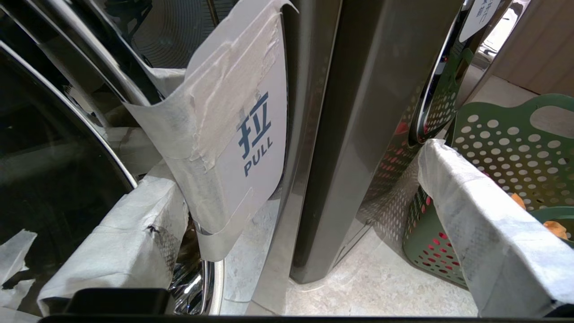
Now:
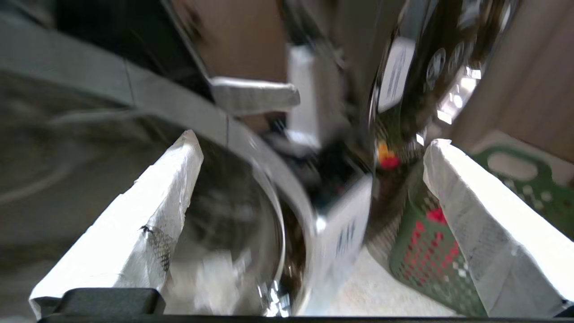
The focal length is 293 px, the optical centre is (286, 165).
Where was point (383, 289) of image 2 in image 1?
[398, 279]
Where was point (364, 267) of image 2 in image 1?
[373, 254]
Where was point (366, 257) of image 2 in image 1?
[374, 240]
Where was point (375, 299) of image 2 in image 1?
[391, 294]
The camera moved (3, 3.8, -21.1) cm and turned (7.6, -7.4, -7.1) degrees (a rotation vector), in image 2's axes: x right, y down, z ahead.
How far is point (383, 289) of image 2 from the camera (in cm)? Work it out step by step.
Same point in image 1: (398, 279)
Lens distortion: small
Corrected for the turn = (398, 279) rotated by (-7.6, 7.4, 7.1) degrees = (434, 353)
Disparity in y = 353 - 289 = 64 px
Pixels from centre = 353 - 165 = 188 px
Depth = (focal length · move down - pixels from centre · move ahead) / disparity = (293 · 3.8 - 188 · (-21.1)) / 64 = (1113.4 - (-3966.8)) / 64 = 5080.2 / 64 = 79.4 cm
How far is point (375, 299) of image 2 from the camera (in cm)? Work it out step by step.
Same point in image 1: (391, 294)
Lens distortion: small
Corrected for the turn = (391, 294) rotated by (-7.6, 7.4, 7.1) degrees = (424, 369)
Disparity in y = 369 - 299 = 70 px
Pixels from centre = 369 - 165 = 204 px
Depth = (focal length · move down - pixels from centre · move ahead) / disparity = (293 · 3.8 - 204 · (-21.1)) / 70 = (1113.4 - (-4304.4)) / 70 = 5417.8 / 70 = 77.4 cm
